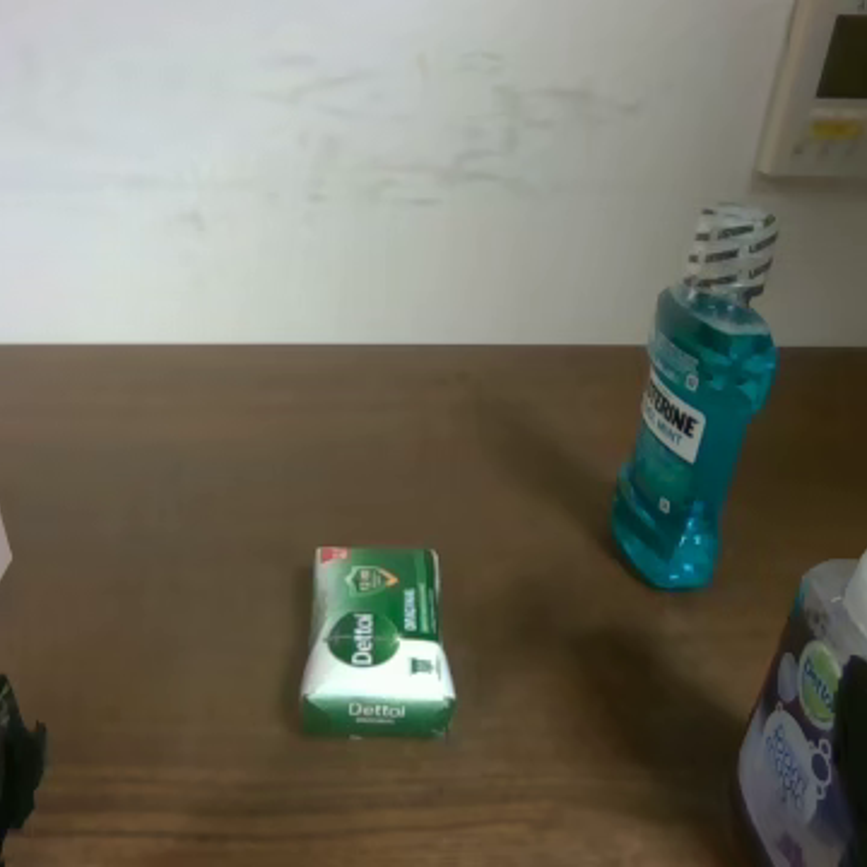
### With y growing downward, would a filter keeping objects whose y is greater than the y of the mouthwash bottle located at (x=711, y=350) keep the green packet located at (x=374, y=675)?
yes

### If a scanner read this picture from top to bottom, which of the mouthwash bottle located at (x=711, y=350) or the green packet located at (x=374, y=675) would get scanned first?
the mouthwash bottle

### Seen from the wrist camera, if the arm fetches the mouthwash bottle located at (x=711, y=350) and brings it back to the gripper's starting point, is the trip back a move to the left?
yes

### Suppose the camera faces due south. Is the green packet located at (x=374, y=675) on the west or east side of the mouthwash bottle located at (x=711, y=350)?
east

